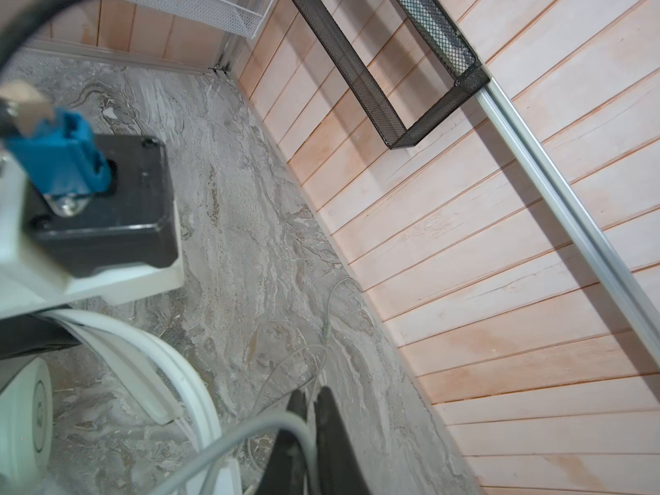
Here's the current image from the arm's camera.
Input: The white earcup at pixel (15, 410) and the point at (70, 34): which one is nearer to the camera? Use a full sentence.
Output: In the depth comparison of the white earcup at pixel (15, 410) and the point at (70, 34), the closer one is the white earcup at pixel (15, 410).
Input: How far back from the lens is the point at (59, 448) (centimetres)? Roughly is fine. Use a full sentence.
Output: The distance from the camera to the point at (59, 448) is 25 centimetres.
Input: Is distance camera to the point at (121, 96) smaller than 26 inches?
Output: yes
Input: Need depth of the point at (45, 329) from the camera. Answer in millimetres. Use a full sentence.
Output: The point at (45, 329) appears at a camera distance of 117 millimetres.
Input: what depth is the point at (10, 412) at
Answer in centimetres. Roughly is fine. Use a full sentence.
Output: From the lens, the point at (10, 412) is about 18 centimetres away.
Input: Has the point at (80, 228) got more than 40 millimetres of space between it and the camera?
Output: yes
